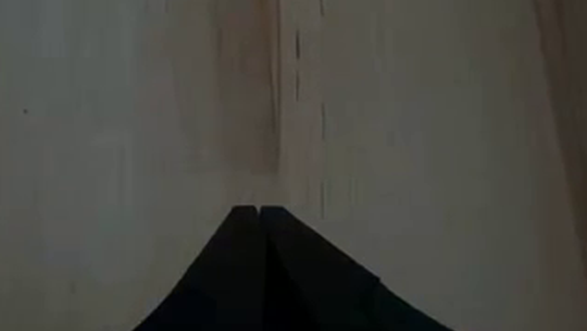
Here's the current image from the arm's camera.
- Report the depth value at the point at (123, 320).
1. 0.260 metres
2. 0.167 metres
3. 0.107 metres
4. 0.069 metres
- 2. 0.167 metres
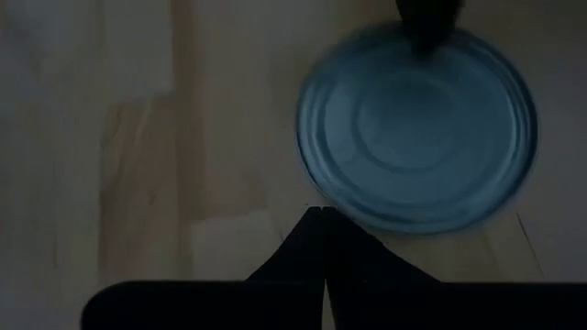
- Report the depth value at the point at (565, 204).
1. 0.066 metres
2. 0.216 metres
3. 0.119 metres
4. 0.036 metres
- 3. 0.119 metres
